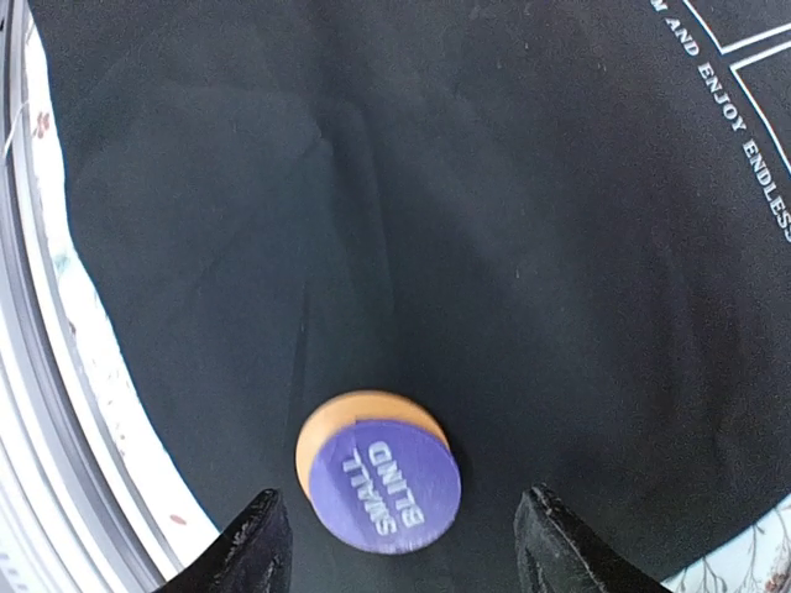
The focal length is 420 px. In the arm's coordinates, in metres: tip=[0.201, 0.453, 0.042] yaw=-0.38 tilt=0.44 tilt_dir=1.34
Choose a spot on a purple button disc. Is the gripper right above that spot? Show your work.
Purple button disc: at (386, 481)
Where the gripper would land: (407, 482)
Gap right in the picture ≈ -0.005 m
Gap up in the picture ≈ 0.000 m
Picture right, in the arm's axes = (cos(yaw), sin(yaw)) = (cos(-0.38), sin(-0.38)) = (0.929, -0.371)
Picture up, in the arm's axes = (-sin(yaw), cos(yaw)) = (0.371, 0.929)
Move = gap right × picture right + gap up × picture up = -0.005 × (0.929, -0.371) + 0.000 × (0.371, 0.929) = (-0.005, 0.002) m
Goal = tip + move = (0.201, 0.453) + (-0.005, 0.002) = (0.196, 0.455) m
Distance to move = √((-0.005)² + 0.002²) = 0.005 m
Lined up (within 0.02 m)? 0.005 < 0.02, so yes
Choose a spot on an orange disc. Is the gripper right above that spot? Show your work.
Orange disc: at (355, 407)
Where the gripper would land: (407, 482)
Gap right in the picture ≈ -0.014 m
Gap up in the picture ≈ 0.020 m
Picture right, in the arm's axes = (cos(yaw), sin(yaw)) = (cos(-0.38), sin(-0.38)) = (0.929, -0.371)
Picture up, in the arm's axes = (-sin(yaw), cos(yaw)) = (0.371, 0.929)
Move = gap right × picture right + gap up × picture up = -0.014 × (0.929, -0.371) + 0.020 × (0.371, 0.929) = (-0.006, 0.024) m
Goal = tip + move = (0.201, 0.453) + (-0.006, 0.024) = (0.195, 0.477) m
Distance to move = √((-0.006)² + 0.024²) = 0.025 m
Lined up (within 0.02 m)? 0.025 ≥ 0.02, so no
